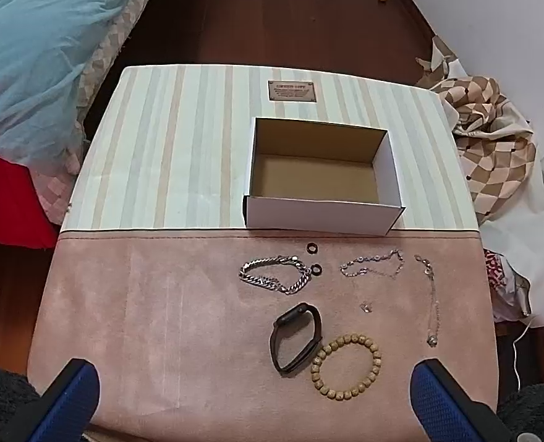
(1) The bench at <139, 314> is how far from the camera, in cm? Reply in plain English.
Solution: The bench at <139, 314> is at a depth of 40.2 centimetres.
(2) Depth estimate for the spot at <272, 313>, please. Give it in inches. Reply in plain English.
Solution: The spot at <272, 313> sits 16.4 inches from the camera.
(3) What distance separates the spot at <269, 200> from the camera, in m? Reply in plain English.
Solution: The camera is separated from the spot at <269, 200> by 0.408 metres.
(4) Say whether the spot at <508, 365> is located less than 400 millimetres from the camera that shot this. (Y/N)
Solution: N
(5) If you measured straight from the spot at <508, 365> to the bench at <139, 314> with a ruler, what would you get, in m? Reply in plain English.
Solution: The direct distance between the spot at <508, 365> and the bench at <139, 314> works out to 0.916 metres.
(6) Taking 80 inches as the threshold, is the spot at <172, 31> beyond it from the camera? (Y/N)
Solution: N
